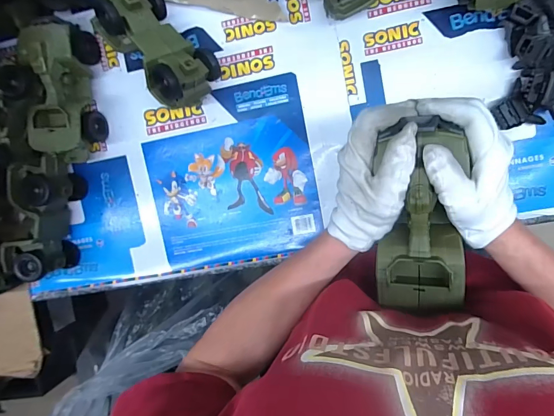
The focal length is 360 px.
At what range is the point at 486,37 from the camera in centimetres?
45.7

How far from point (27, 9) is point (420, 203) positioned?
60.4cm

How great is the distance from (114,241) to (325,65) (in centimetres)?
43.2

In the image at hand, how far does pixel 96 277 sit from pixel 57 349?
80.9 centimetres

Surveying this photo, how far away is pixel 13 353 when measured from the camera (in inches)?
25.98

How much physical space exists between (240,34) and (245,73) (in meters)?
0.06

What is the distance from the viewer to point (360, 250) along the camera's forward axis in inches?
13.69

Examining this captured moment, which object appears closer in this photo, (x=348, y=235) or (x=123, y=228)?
(x=348, y=235)

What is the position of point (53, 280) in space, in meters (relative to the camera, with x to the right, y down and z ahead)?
(-0.373, 0.122, 0.660)

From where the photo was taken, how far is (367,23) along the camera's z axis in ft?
1.62

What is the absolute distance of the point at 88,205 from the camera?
0.62 m

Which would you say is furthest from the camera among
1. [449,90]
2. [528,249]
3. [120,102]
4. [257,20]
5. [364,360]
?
[120,102]

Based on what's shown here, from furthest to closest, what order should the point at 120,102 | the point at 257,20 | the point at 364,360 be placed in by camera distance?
the point at 120,102
the point at 257,20
the point at 364,360

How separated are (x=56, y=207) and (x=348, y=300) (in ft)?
1.58

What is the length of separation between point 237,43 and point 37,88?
28.4cm

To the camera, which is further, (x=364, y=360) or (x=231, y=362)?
(x=231, y=362)

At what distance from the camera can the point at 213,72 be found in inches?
19.83

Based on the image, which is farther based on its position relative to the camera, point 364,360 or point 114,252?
point 114,252

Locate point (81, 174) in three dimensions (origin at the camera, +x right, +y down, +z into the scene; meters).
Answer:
(-0.305, -0.053, 0.610)

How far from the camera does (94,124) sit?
0.57 meters

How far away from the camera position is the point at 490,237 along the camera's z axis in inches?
12.14

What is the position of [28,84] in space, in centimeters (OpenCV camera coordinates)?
(-33.7, -17.1, 53.8)

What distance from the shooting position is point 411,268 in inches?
13.54
